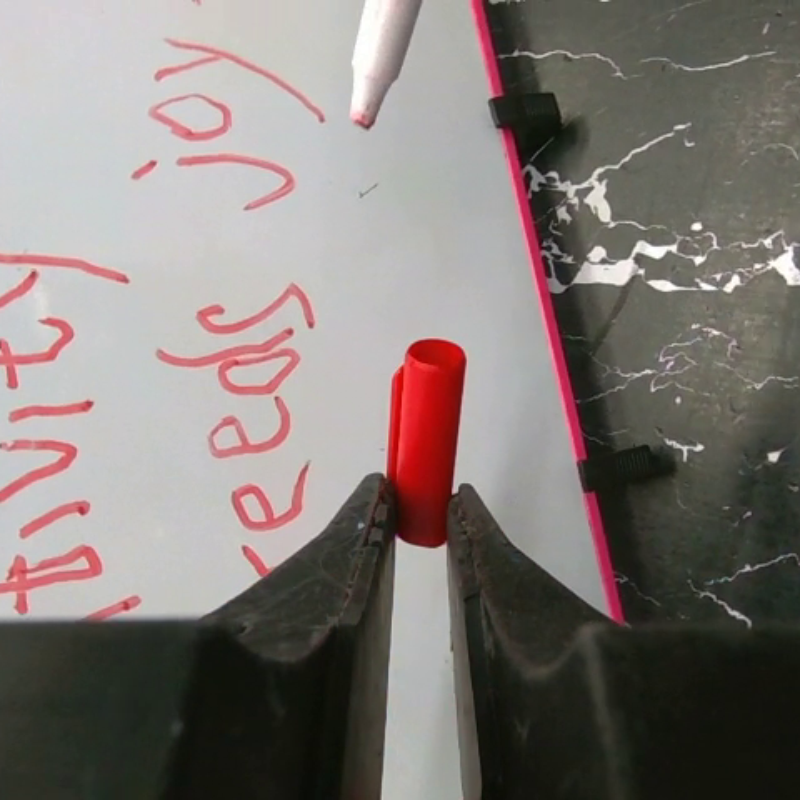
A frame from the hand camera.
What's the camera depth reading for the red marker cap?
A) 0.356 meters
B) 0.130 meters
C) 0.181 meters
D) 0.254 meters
B
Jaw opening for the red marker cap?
0.013 meters
